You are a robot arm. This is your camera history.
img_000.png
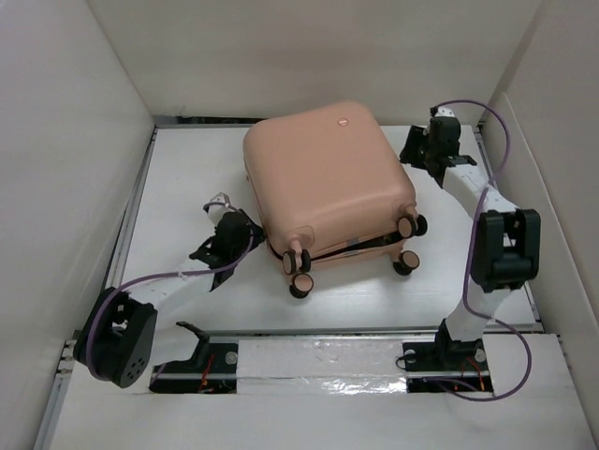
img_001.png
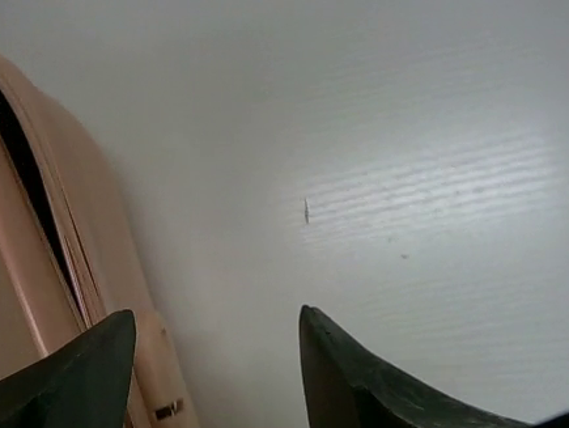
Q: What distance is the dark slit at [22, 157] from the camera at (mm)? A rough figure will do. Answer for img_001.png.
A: 171
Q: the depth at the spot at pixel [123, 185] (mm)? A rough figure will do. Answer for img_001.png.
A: 308
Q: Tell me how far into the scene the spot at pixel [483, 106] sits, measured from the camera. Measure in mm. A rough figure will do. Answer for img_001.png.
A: 287
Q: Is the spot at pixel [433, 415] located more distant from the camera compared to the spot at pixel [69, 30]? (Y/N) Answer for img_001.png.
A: N.
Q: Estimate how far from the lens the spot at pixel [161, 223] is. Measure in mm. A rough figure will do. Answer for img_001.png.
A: 301
